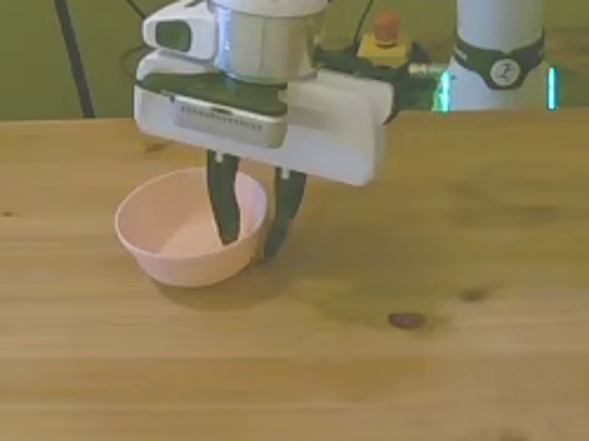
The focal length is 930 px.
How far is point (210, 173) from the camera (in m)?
0.745
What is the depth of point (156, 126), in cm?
73.3
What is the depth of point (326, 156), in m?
0.698
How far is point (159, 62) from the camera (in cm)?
69.9
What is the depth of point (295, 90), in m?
0.682
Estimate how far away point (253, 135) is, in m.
0.709
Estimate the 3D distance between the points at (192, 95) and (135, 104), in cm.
5.0
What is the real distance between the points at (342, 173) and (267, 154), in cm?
6.1
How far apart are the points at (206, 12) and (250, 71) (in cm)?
5.4
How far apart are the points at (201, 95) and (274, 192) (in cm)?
9.4
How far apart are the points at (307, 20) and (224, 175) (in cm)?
15.6
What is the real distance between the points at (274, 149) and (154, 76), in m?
0.108
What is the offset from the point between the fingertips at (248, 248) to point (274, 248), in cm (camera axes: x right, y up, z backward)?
2.4, 0.2, 2.2
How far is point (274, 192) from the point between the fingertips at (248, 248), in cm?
7.1
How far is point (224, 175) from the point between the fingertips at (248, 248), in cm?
7.3
